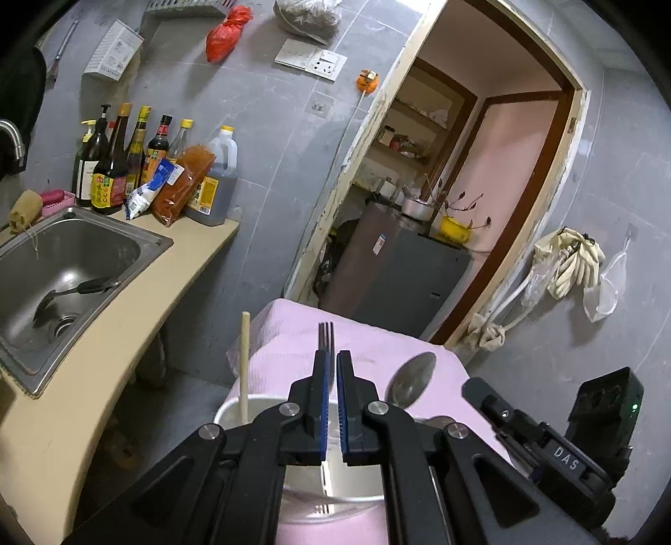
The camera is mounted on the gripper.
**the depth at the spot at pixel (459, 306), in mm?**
It's about 1033 mm away.

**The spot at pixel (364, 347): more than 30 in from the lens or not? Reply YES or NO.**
NO

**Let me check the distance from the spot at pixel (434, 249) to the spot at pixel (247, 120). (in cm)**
My estimate is 99.0 cm.

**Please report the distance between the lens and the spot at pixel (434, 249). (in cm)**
Somewhere near 117.4 cm.

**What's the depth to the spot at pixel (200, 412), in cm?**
87.0 cm or so.

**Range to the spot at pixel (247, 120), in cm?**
I'd say 53.8 cm.

